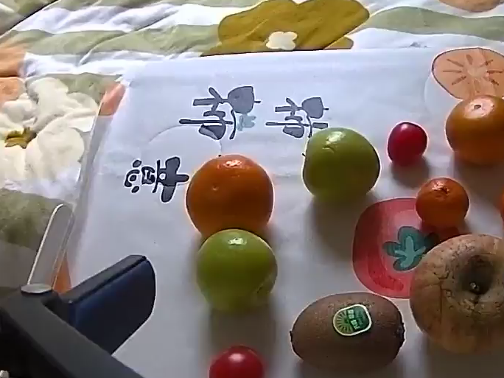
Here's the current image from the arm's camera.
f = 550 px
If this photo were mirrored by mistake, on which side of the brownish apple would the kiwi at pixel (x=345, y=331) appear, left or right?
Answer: Right.
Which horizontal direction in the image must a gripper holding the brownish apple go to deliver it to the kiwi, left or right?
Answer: Left.
